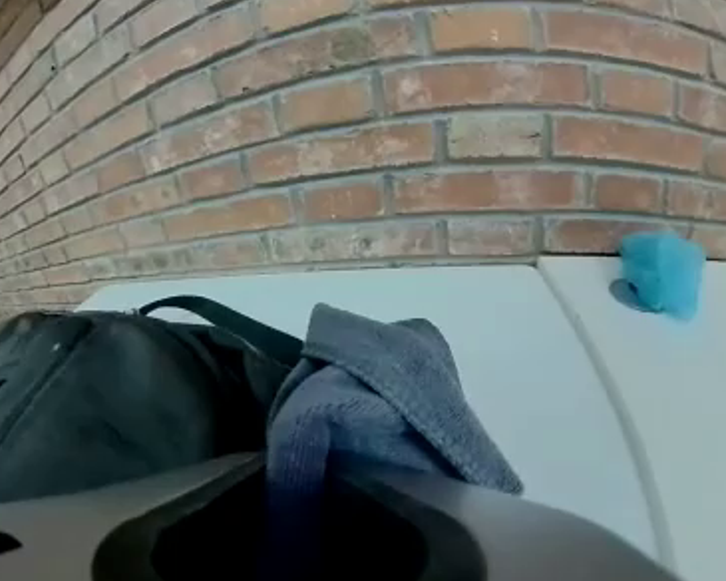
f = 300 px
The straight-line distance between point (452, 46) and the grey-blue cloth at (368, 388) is 353 mm.
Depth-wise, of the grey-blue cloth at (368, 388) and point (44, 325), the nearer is the grey-blue cloth at (368, 388).
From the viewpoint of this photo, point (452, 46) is 276 mm away.
